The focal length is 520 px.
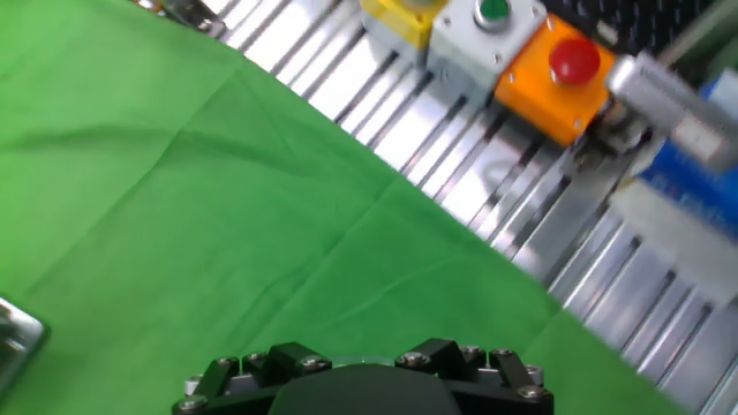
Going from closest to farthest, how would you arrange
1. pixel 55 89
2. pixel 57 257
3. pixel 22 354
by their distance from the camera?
pixel 22 354 < pixel 57 257 < pixel 55 89

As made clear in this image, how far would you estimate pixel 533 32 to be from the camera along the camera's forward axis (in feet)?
1.486

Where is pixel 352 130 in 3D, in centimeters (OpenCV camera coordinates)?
(-2.0, -7.2, 51.8)

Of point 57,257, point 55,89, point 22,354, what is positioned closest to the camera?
point 22,354

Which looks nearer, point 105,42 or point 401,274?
point 401,274

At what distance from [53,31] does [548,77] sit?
47.7 cm

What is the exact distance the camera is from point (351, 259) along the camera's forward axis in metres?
0.474

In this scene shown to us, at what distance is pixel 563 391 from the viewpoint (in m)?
0.453

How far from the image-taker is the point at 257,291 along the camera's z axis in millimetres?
460

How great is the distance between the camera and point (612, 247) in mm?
490

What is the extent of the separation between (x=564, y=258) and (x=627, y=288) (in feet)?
0.199

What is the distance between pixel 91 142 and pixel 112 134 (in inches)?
0.77

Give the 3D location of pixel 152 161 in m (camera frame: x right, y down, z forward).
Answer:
(-0.205, -0.038, 0.488)

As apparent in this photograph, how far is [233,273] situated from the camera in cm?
46.3

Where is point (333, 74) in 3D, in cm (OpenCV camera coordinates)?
(-4.0, -13.2, 53.6)

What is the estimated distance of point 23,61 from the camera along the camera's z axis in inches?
20.02

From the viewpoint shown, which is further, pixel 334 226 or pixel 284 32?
pixel 284 32

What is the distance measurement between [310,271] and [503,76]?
9.47 inches

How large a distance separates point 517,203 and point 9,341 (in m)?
0.458

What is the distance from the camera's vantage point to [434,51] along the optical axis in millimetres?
485

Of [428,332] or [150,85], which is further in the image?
[150,85]

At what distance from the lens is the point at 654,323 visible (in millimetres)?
474

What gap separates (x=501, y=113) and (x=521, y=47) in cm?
9.1
